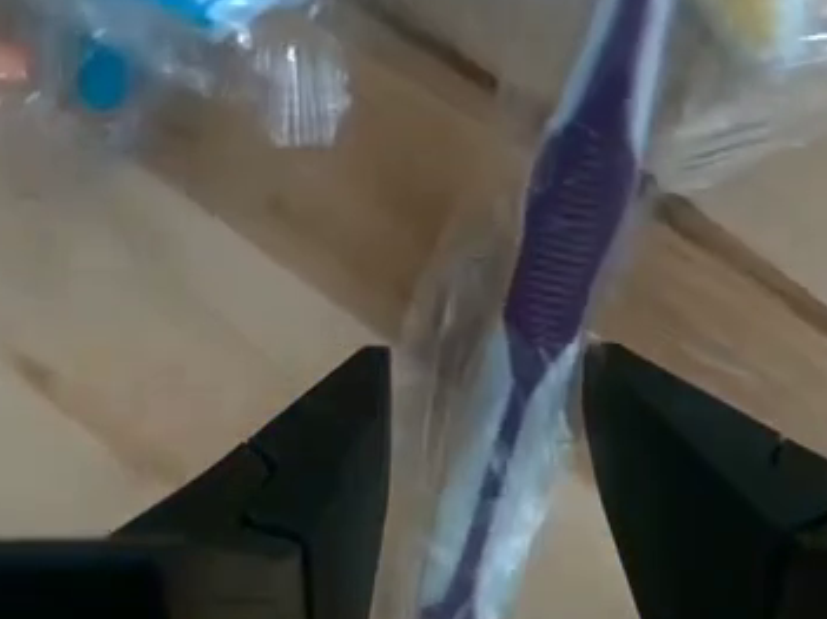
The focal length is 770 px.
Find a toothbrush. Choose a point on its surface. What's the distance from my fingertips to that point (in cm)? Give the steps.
Where the fingertips would meet: at (503, 370), depth ~ 10.9 cm
Toothbrush: at (583, 184), depth ~ 9.2 cm
Forward = object depth - fingertip depth = 9.2 - 10.9 = -1.7 cm
Right of the fingertips ~ 0.8 cm
Down from the fingertips ~ -2.5 cm
Total distance = sqrt(forward**2 + right**2 + down**2) = sqrt((-1.7)**2 + 0.8**2 + (-2.5)**2) = 3.1 cm
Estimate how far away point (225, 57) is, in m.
0.103
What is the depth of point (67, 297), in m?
0.120
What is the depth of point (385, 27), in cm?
9.8
